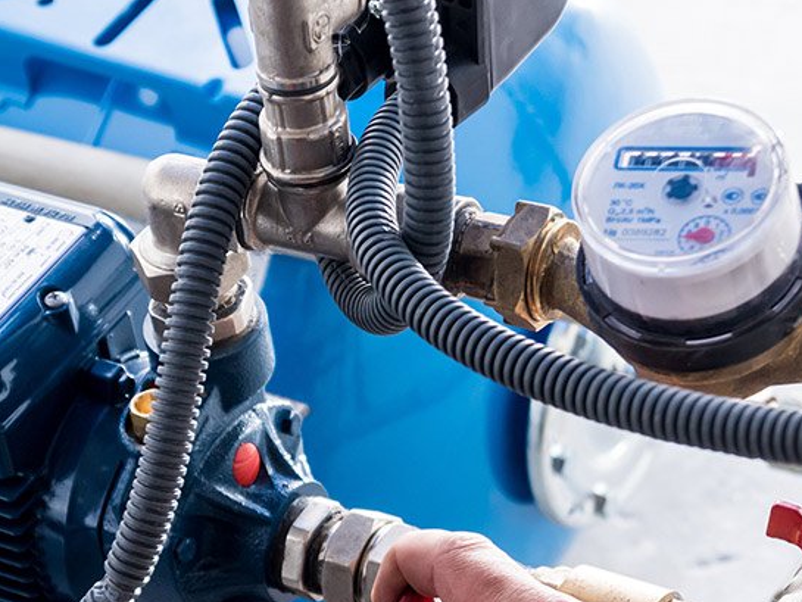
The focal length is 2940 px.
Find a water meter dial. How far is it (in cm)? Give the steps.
Position in the image: (696, 237)
Edge pixels: (671, 103), (720, 365)
Size in pixels = √((720 − 671)² + (365 − 103)²) = 267 px
Physical size ≈ 8.2 cm
Distance from the camera = focal length × physical size / size in pixels = 2940 × 8.2 / 267 = 90.3 cm
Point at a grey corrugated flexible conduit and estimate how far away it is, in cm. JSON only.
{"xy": [140, 498], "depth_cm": 98.0}
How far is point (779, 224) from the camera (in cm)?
89.8
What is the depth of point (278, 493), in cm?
107.7
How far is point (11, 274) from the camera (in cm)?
108.6
